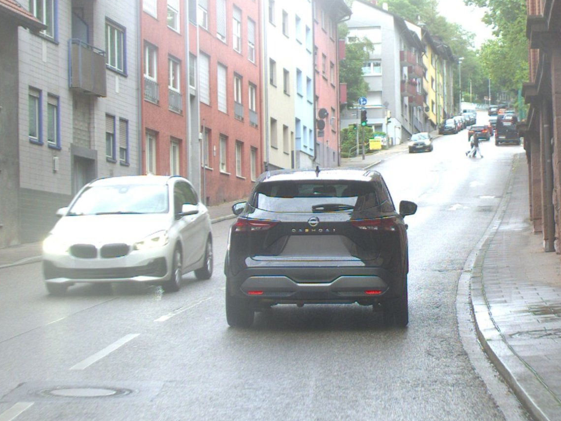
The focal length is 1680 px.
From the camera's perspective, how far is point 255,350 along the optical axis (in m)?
15.6

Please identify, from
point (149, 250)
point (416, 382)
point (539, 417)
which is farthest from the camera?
point (149, 250)

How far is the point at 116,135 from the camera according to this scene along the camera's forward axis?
4677cm

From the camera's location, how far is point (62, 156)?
4146 centimetres

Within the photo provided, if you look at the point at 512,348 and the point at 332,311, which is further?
the point at 332,311

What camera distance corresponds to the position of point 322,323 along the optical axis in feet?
51.9

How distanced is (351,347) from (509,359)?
78.8 inches

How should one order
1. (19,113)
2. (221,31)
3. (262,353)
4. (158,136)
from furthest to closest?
(221,31) > (158,136) > (19,113) > (262,353)

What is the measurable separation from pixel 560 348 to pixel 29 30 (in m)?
26.6

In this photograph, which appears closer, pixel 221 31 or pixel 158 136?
pixel 158 136

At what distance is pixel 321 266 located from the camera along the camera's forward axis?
15.7m

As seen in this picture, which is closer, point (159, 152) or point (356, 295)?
point (356, 295)

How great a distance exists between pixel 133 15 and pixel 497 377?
1474 inches

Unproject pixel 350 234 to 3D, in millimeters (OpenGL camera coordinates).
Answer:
(650, -218, -15565)

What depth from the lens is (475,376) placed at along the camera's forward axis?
42.8 feet

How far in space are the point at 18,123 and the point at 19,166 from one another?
98 cm

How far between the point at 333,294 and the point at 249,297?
2.59 ft

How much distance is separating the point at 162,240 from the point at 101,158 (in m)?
24.0

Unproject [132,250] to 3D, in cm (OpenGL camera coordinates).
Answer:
(-198, -53, -2248)

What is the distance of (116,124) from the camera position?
154 feet

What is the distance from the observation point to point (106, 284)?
22.4 m

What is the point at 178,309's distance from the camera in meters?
19.5

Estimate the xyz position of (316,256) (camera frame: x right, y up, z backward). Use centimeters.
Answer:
(34, -43, -1575)
